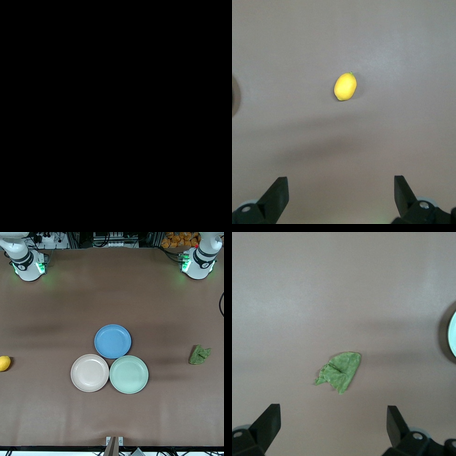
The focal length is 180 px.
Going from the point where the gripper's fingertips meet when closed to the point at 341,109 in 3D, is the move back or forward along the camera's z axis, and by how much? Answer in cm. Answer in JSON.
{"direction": "forward", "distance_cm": 43.2}

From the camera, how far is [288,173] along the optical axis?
64.5cm

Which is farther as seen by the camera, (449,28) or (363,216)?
(363,216)

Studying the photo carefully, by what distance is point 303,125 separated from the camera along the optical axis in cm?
61.3

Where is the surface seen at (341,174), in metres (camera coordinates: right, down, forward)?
(-0.009, 0.218, 0.632)

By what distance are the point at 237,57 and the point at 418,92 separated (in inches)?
23.19

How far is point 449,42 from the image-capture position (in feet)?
1.763

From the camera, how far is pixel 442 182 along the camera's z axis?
613 millimetres

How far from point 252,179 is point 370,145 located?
0.439 metres

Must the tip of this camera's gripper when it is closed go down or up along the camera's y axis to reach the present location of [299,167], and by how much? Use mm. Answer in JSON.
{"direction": "down", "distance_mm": 133}

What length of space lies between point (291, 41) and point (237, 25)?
6.89 inches

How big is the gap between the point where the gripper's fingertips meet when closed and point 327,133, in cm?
45.1

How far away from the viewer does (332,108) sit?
1.959 ft

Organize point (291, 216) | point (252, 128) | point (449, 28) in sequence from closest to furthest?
point (449, 28) < point (252, 128) < point (291, 216)

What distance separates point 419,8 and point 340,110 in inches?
15.53

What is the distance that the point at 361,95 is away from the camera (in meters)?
0.584

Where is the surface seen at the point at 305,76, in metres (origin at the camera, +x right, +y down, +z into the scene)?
(-0.123, -0.114, 0.586)

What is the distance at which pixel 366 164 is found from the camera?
2.036 ft

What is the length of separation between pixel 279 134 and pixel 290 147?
0.058m

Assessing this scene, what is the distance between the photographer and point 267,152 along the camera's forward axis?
637 millimetres

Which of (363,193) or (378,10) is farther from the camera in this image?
(363,193)

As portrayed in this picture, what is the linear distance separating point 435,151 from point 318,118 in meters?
0.411

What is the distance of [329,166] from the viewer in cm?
63.1

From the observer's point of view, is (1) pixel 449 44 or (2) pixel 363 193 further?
(2) pixel 363 193

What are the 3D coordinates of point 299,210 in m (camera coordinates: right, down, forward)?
(-0.162, 0.363, 0.667)

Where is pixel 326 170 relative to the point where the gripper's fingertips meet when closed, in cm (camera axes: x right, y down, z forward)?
(-5.7, 14.3, 47.0)

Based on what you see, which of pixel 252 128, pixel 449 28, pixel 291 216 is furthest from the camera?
pixel 291 216
